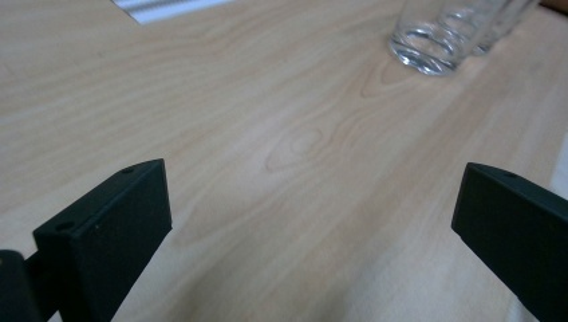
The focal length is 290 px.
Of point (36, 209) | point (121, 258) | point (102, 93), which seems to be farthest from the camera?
point (102, 93)

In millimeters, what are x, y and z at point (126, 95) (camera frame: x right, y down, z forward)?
(-91, -38, 166)

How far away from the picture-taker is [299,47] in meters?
0.231

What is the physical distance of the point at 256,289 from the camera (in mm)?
116

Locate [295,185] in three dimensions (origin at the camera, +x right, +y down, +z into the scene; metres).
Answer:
(0.006, 0.013, 0.149)

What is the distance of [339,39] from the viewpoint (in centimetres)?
25.0

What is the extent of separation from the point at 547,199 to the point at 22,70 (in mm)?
239

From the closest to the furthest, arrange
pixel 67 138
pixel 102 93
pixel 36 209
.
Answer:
pixel 36 209 < pixel 67 138 < pixel 102 93

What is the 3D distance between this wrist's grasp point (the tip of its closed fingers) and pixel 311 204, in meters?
0.034

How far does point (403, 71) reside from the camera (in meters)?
0.237

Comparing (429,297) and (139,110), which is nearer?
(429,297)

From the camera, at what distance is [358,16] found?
286 millimetres

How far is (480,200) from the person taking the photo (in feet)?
0.269

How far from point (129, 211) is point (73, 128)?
0.353ft

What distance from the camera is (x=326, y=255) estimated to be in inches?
5.10

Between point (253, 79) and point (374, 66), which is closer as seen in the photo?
point (253, 79)

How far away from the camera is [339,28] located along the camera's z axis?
26.3 centimetres

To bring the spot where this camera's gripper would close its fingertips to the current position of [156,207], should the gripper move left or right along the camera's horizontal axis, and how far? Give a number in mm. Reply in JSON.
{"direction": "left", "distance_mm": 45}

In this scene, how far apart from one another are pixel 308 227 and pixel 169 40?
16.4 cm

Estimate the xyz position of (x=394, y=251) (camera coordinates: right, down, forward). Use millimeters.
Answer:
(52, 43, 137)

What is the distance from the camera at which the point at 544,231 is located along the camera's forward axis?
6.4 cm

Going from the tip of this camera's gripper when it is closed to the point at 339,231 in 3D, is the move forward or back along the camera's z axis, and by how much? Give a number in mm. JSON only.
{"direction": "forward", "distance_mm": 25}

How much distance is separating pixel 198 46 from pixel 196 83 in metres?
0.042

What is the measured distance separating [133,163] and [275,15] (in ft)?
0.611

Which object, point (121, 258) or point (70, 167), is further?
point (70, 167)

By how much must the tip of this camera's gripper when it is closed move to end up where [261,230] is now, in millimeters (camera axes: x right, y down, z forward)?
(-20, 24, 18)

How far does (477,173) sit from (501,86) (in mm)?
228
